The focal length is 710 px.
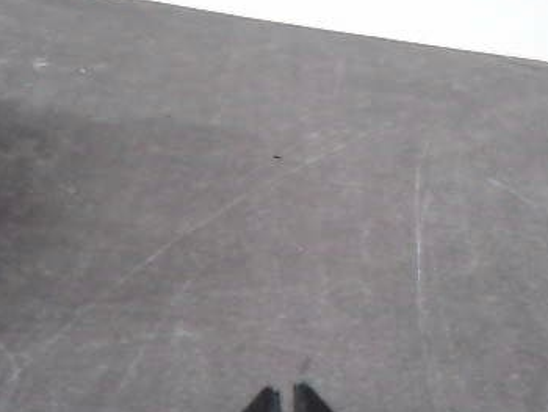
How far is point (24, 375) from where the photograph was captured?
0.268 meters

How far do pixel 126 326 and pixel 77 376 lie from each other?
0.035 metres

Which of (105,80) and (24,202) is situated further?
(105,80)

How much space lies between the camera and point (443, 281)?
1.199 ft

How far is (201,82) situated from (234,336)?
0.284 meters

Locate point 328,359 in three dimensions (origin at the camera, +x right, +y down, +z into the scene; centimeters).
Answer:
(2.3, 6.6, 30.2)

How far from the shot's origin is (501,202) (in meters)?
0.451

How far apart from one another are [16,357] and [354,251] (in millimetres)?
179

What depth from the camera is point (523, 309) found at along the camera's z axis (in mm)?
355

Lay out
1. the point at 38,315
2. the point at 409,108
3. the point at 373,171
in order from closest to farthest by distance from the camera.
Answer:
the point at 38,315
the point at 373,171
the point at 409,108

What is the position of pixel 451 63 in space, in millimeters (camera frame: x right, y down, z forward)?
(171, -137, 687)

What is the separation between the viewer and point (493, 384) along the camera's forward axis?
0.304m

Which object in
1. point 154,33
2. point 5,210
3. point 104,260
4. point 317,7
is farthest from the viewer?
point 317,7

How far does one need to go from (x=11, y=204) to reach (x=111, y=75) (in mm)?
186

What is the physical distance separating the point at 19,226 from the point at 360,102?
11.81 inches

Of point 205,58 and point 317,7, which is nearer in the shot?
point 205,58

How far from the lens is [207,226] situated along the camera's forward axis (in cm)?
37.5

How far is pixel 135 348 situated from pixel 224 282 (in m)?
0.062

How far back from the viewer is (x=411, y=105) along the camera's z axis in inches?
22.51

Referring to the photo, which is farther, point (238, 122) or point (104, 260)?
point (238, 122)

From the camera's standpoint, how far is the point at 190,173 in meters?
0.422

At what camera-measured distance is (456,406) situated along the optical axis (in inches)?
11.37

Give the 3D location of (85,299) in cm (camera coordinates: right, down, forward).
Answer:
(-8.3, 4.1, 31.1)
